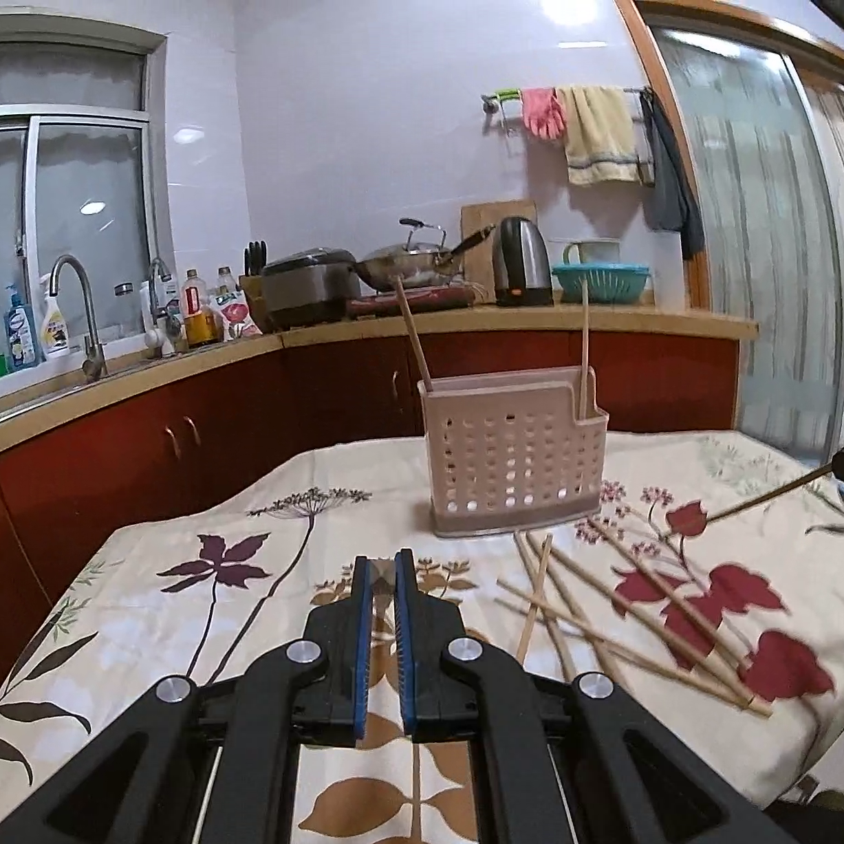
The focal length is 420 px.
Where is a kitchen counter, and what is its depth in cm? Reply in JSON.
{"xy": [448, 324], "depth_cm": 85.9}
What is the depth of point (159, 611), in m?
0.343
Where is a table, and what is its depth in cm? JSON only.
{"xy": [138, 620], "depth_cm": 33.1}
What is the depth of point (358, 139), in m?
1.271
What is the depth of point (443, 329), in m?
0.868
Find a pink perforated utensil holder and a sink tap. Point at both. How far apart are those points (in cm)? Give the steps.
Pink perforated utensil holder: at (513, 451), depth ≈ 37.6 cm
Sink tap: at (95, 359), depth ≈ 97.8 cm
Difference in the image plane ≈ 97.9 cm
Depth difference = 97.8 - 37.6 = 60.2 cm
Distance = sqrt(difference in the image plane^2 + depth difference^2) = sqrt(97.9^2 + 60.2^2) = 114.9 cm
